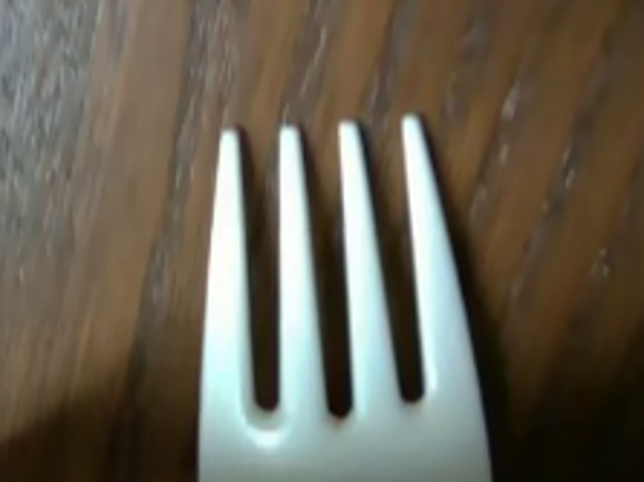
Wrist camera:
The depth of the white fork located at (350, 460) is 0.087 metres.
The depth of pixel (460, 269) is 0.087 metres.
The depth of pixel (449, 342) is 0.086 metres.
